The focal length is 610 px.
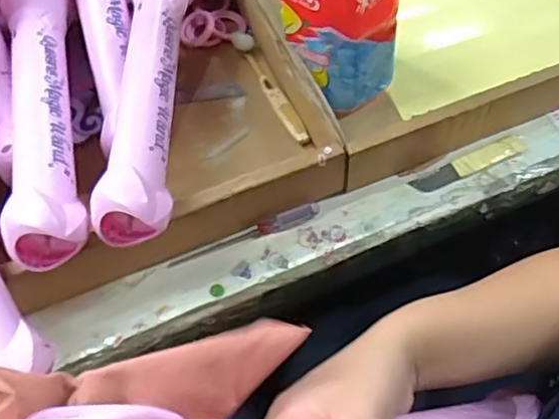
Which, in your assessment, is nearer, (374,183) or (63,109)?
(63,109)

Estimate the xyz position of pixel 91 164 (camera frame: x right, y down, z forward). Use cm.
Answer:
(-15.1, -3.7, 52.6)

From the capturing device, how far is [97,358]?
449 mm

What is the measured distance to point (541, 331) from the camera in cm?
37.1

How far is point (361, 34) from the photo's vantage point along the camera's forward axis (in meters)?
0.46

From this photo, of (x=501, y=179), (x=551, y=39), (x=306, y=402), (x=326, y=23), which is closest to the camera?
(x=306, y=402)

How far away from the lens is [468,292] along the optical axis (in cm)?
38.8

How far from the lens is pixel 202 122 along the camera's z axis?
0.54 metres

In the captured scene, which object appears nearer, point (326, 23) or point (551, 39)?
point (326, 23)

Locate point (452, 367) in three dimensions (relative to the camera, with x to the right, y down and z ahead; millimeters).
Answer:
(109, 100, 372)

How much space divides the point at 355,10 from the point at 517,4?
9.91 inches

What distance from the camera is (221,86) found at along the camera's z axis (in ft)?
1.85

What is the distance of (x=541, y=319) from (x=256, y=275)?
0.21 metres

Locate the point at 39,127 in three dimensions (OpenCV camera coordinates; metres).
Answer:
(-0.161, -0.056, 0.445)

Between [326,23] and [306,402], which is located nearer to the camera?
[306,402]

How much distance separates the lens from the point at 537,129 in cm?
52.7

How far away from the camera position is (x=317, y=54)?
49.4cm

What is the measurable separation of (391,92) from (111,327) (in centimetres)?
30.6

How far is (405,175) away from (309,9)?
157mm

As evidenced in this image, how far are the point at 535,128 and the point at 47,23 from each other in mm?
416

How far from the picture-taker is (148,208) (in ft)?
1.30

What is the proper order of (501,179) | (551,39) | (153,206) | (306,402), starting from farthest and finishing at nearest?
1. (551,39)
2. (501,179)
3. (153,206)
4. (306,402)

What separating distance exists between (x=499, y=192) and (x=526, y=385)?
0.17 metres
